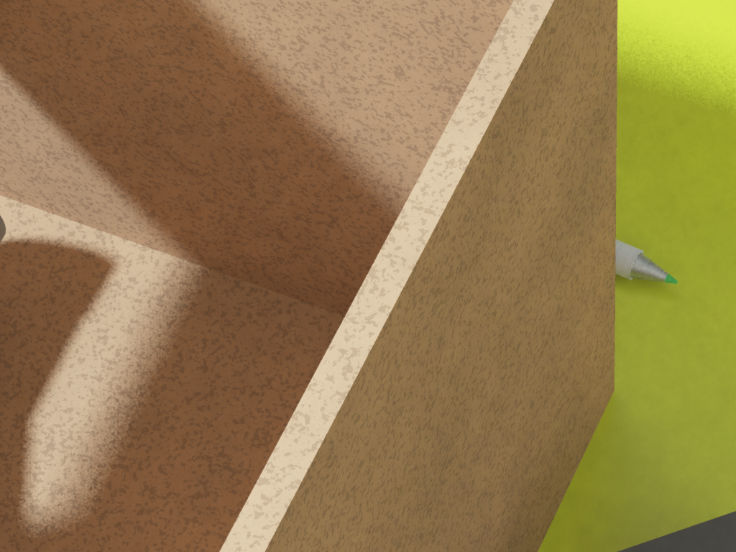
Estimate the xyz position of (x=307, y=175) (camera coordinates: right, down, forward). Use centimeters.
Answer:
(-1.6, -2.7, 83.3)

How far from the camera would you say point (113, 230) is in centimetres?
90.6

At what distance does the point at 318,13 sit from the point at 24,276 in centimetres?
17.3

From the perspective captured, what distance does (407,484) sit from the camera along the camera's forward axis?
2.257 ft

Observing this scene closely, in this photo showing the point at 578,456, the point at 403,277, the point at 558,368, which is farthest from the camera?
the point at 578,456

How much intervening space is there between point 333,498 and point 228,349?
0.829 ft

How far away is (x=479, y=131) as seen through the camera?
0.653 meters

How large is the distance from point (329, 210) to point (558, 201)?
0.122 m

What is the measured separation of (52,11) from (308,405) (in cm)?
23.6

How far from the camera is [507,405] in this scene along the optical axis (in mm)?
755

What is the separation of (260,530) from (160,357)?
284 millimetres

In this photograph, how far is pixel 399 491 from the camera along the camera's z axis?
2.242ft

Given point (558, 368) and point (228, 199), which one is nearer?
point (558, 368)

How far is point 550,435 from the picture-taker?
812 millimetres

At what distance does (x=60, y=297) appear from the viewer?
897mm

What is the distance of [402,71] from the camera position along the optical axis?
773mm

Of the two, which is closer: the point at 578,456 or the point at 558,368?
the point at 558,368

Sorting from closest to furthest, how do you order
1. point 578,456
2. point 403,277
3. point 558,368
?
1. point 403,277
2. point 558,368
3. point 578,456

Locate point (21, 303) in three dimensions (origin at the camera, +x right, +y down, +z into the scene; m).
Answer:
(-0.100, 0.008, 0.897)

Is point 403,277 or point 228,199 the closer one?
point 403,277

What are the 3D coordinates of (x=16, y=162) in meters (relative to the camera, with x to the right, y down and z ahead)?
(-0.102, -0.033, 0.898)

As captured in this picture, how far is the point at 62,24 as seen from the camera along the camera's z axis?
2.707ft

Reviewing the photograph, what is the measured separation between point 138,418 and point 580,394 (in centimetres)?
12.9
